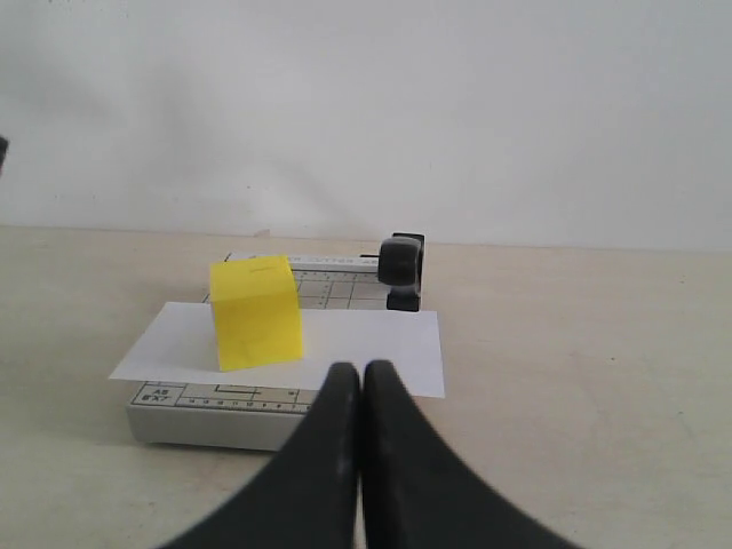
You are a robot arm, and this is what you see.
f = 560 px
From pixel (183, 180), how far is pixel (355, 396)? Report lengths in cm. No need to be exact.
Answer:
About 65 centimetres.
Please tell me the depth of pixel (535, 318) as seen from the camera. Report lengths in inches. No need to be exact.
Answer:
About 21 inches.
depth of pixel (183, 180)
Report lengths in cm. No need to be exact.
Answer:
About 70 centimetres.
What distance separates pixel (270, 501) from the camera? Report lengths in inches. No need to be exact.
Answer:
About 3 inches.
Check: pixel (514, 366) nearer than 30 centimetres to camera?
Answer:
No.
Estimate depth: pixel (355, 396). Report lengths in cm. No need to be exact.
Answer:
About 10 centimetres.
